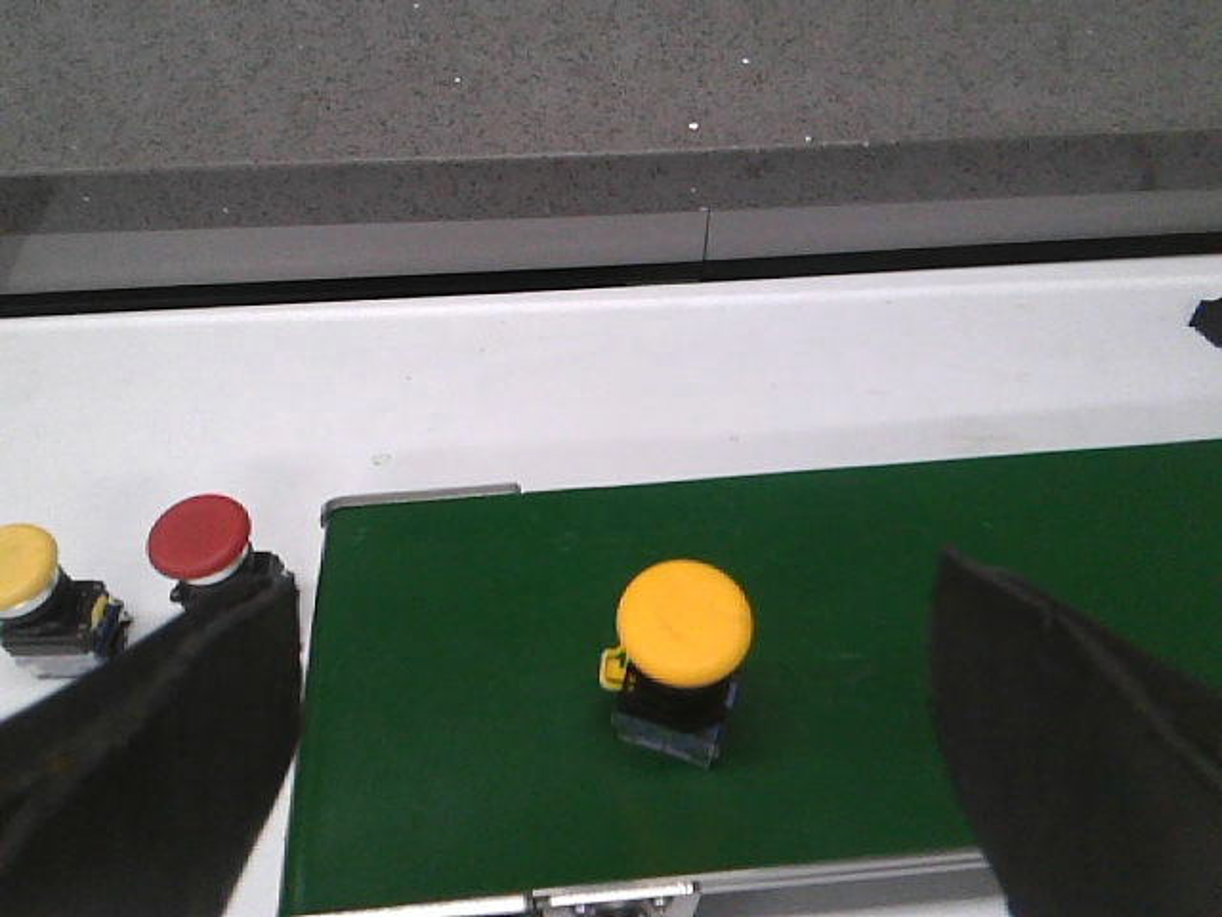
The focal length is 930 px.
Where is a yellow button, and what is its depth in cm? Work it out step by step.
Location: (684, 616)
Edges: (617, 623), (751, 623)
Span in pixels = 751 - 617 = 134 px
Real span ≈ 3.8 cm
Distance from the camera = focal length * real span / span in pixels = 930 * 3.8 / 134 = 26.4 cm
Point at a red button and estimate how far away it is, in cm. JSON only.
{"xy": [201, 535], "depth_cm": 36.1}
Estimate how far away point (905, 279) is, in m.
0.55
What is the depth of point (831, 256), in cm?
55.5
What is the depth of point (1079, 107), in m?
0.49
